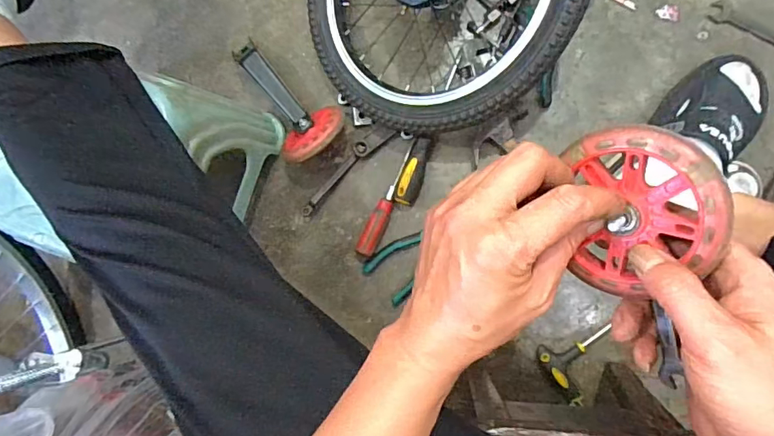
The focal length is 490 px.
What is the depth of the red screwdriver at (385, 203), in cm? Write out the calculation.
Edges: (416, 138), (358, 255)
Physical size across the line of sight ≈ 18.9 cm
Size in pixels = √((416 - 358)² + (255 - 138)²) = 131 px
Distance = focal length × physical size / size in pixels = 490 × 18.9 / 131 = 70.7 cm
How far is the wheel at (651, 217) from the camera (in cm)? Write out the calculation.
Edges: (576, 250), (725, 250)
Physical size across the line of sight ≈ 8.8 cm
Size in pixels = 725 - 576 = 149 px
Distance = focal length × physical size / size in pixels = 490 × 8.8 / 149 = 28.9 cm
